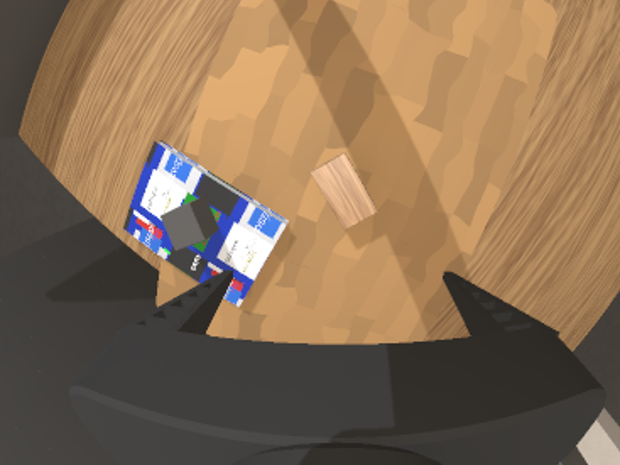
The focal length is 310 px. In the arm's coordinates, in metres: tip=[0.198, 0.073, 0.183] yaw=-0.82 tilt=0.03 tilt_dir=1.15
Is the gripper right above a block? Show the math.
Block: at (343, 191)
Where the gripper would land: (340, 208)
Offset right in the image ≈ 0.003 m
Offset up in the image ≈ 0.016 m
Image right, in the arm's axes = (cos(yaw), sin(yaw)) = (cos(-0.82), sin(-0.82)) = (0.682, -0.731)
Image up, in the arm's axes = (-sin(yaw), cos(yaw)) = (0.731, 0.682)
Move = offset right × image right + offset up × image up = 0.003 × (0.682, -0.731) + 0.016 × (0.731, 0.682) = (0.014, 0.009) m
Target = tip + move = (0.198, 0.073) + (0.014, 0.009) = (0.212, 0.082) m
Length of the move = √(0.014² + 0.009²) = 0.017 m
Lined up (within 0.02 m)? 0.017 < 0.02, so yes
